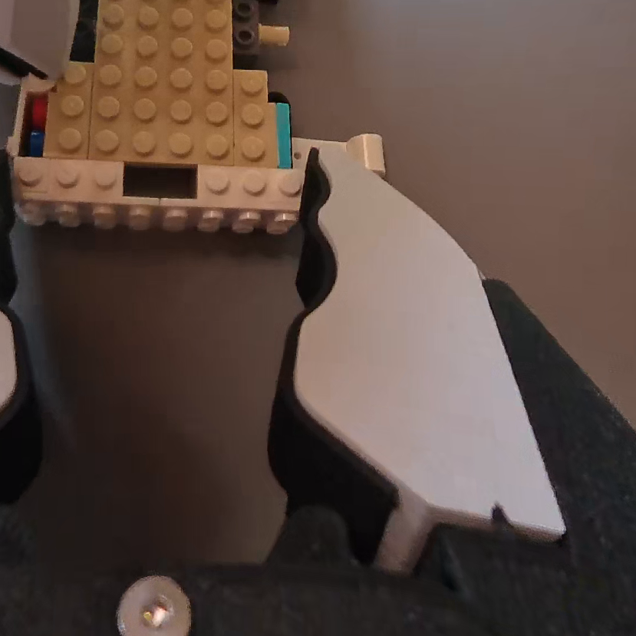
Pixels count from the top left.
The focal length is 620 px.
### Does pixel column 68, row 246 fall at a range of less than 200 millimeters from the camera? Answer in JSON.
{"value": true}

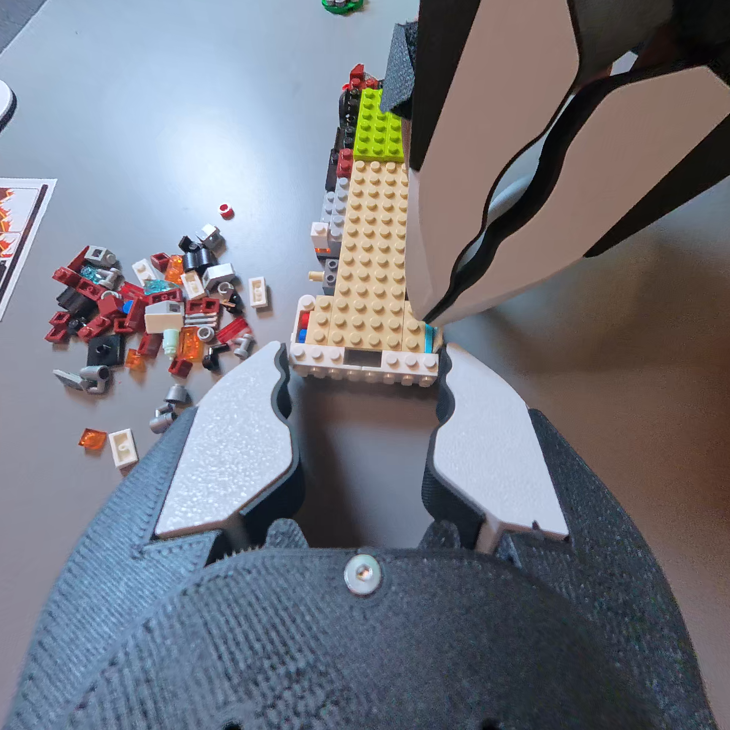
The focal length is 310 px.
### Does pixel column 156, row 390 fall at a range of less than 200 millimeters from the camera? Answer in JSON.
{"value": true}

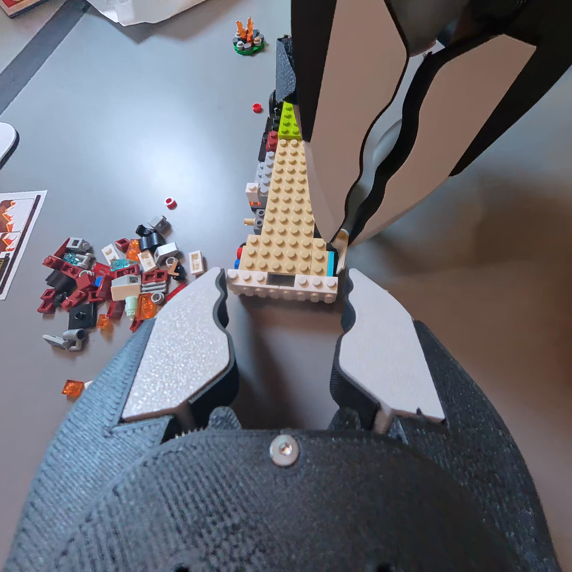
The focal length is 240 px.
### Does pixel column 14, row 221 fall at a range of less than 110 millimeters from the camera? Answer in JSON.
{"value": false}

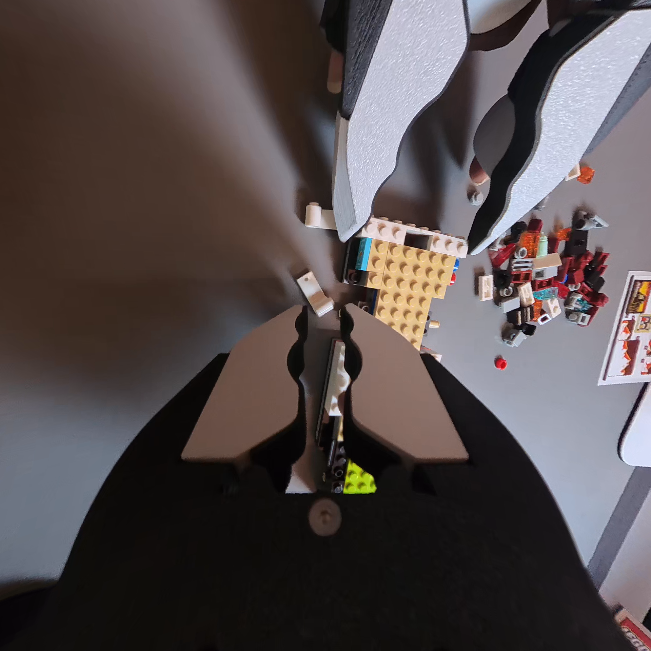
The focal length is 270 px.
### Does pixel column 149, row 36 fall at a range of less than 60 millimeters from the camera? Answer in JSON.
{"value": false}

